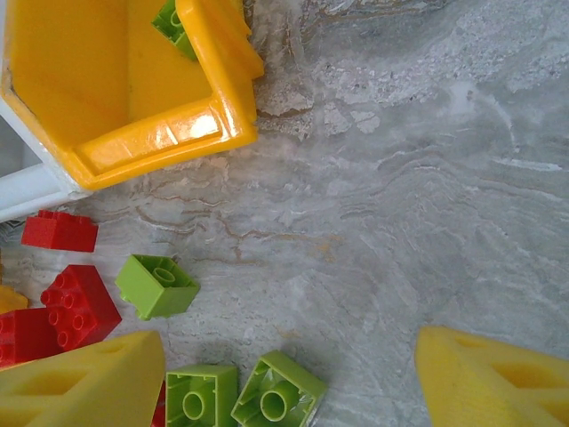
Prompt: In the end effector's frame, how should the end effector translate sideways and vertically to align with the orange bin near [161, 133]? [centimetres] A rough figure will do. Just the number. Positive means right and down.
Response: [-7, -3]

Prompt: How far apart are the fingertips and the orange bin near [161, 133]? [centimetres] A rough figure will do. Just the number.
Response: 14

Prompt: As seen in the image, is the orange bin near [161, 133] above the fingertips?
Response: yes

